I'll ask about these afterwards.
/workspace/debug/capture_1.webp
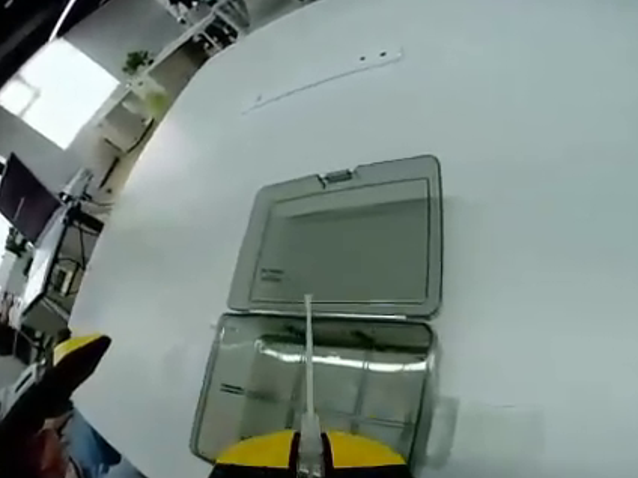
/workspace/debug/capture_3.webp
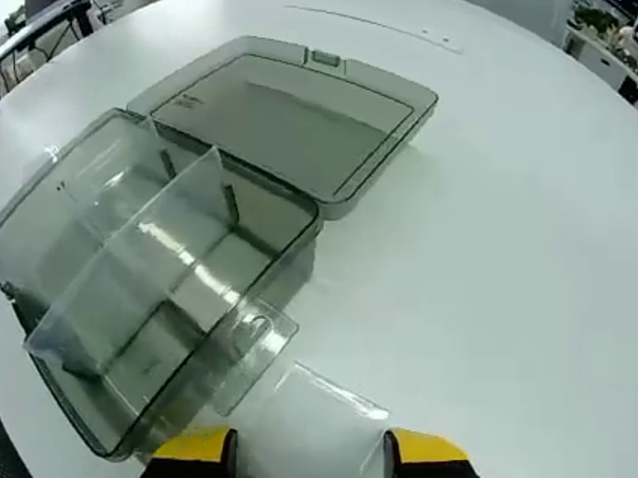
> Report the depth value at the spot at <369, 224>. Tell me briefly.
172 mm or so.
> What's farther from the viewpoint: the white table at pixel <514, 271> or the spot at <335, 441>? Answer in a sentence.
The white table at pixel <514, 271> is the farther one.
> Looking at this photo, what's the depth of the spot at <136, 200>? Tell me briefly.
Roughly 169 mm from the viewpoint.
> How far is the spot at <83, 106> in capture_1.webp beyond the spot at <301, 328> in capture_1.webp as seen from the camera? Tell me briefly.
3364 mm behind.
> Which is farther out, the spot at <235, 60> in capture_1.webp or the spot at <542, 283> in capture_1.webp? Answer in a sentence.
The spot at <235, 60> in capture_1.webp lies farther out.
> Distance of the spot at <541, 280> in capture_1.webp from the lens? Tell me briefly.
Roughly 176 mm.
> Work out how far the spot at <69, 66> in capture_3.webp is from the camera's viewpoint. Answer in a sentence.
It's about 365 mm away.
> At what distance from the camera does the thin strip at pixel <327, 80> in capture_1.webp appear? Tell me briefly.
About 452 mm.
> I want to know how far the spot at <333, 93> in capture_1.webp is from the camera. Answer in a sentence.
It's 419 mm away.
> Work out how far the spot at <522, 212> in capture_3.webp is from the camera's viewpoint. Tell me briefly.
About 188 mm from the camera.
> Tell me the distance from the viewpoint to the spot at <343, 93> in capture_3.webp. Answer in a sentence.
The camera is 196 mm from the spot at <343, 93> in capture_3.webp.
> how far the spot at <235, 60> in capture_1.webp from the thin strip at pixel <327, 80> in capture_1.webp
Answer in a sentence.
It's about 526 mm.
